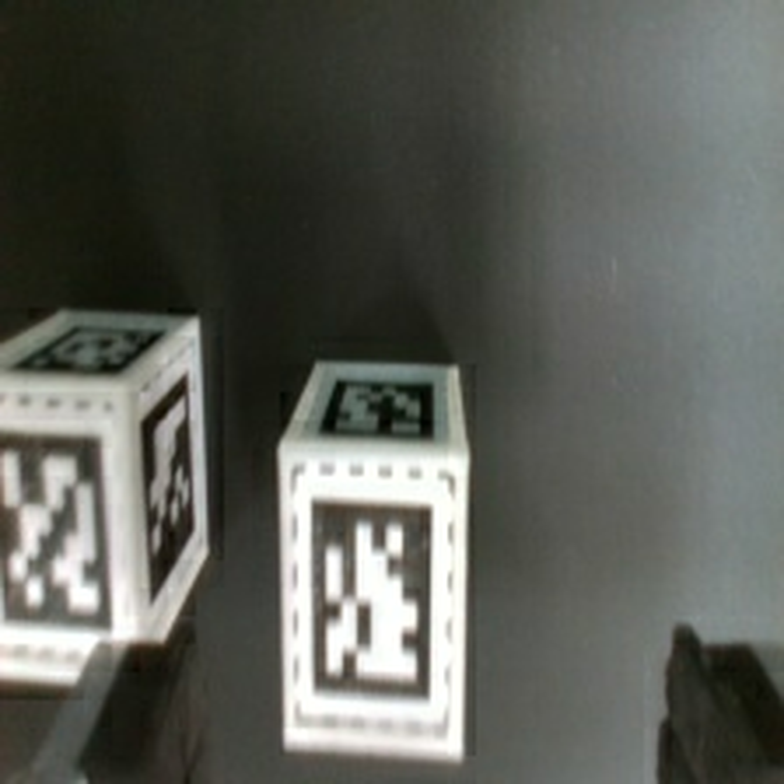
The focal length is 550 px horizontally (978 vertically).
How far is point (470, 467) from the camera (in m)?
0.121
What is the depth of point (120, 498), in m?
0.093
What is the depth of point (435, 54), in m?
0.109
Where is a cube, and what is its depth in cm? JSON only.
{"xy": [372, 460], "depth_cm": 8.9}
